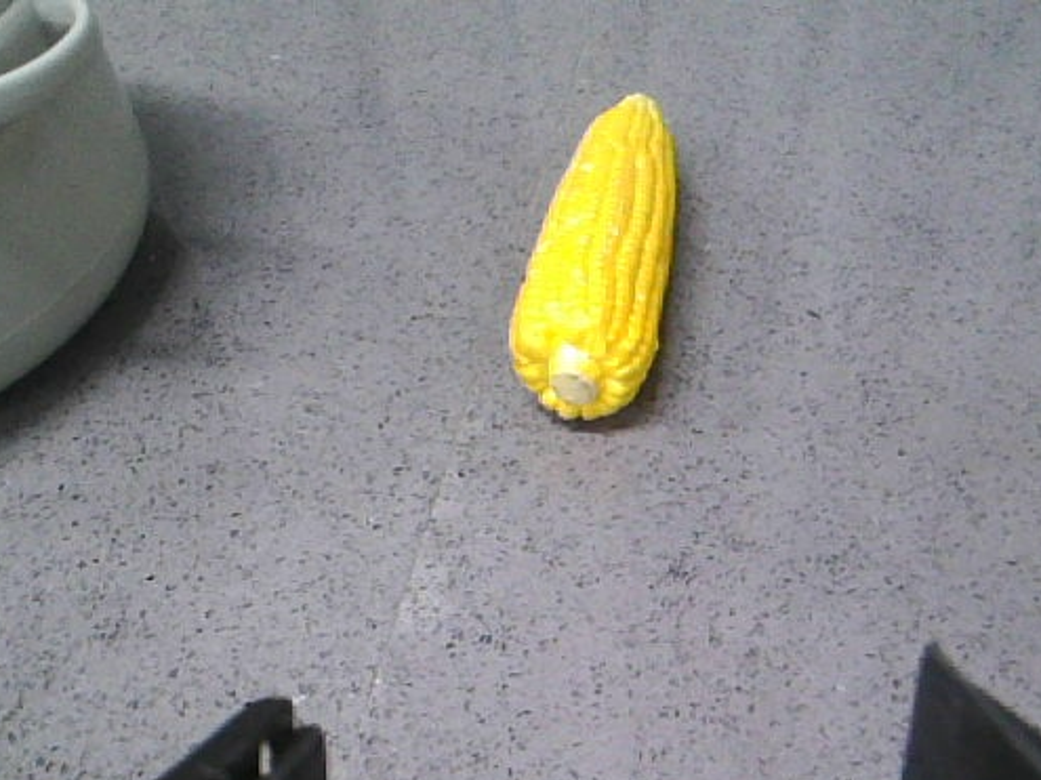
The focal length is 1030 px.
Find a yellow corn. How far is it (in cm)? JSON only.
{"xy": [592, 293], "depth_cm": 34.2}
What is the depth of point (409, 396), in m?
0.379
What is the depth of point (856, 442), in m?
0.361
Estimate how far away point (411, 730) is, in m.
0.294
